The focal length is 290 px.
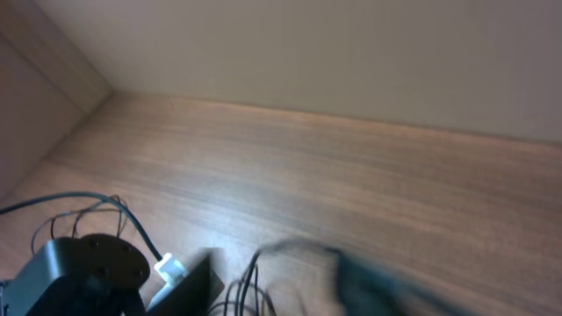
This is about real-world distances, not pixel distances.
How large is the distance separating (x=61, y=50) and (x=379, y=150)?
32.65 inches

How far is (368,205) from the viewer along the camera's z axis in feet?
1.365

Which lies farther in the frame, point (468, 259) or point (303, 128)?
point (303, 128)

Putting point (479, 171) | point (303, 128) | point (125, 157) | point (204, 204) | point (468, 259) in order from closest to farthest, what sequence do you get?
point (468, 259) < point (479, 171) < point (204, 204) < point (303, 128) < point (125, 157)

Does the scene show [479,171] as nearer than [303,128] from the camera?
Yes

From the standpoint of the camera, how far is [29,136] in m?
0.719

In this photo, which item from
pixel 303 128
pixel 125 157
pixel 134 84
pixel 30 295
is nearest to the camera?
pixel 30 295

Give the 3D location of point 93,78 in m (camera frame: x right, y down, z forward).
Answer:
(-0.539, -0.229, 0.824)

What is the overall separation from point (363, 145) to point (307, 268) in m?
0.223

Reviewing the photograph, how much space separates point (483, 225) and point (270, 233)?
0.282m

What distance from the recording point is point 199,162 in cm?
57.2

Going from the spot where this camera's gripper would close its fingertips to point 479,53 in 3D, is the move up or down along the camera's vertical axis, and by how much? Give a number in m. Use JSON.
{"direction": "up", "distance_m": 0.159}

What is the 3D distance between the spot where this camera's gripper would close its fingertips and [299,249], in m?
0.325

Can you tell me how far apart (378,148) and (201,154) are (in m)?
0.342

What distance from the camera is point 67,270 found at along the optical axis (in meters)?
0.172

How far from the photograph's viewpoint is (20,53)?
2.199ft

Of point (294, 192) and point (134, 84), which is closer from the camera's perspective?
point (294, 192)

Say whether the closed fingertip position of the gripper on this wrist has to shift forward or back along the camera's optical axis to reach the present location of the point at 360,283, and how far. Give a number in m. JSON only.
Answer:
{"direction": "back", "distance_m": 0.025}

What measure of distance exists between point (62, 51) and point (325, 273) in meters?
0.848

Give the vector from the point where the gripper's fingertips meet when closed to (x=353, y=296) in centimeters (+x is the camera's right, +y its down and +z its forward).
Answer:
(2.0, 0.1, -2.2)

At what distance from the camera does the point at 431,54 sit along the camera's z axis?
0.367 metres

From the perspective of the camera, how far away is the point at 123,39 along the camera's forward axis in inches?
25.64

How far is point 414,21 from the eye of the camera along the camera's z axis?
343mm

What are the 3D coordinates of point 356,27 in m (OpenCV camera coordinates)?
(0.106, -0.175, 0.383)

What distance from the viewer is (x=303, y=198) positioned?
45.4 cm

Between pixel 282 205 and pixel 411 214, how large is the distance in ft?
0.620

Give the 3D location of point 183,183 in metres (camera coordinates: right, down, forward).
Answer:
(-0.182, 0.050, 0.550)
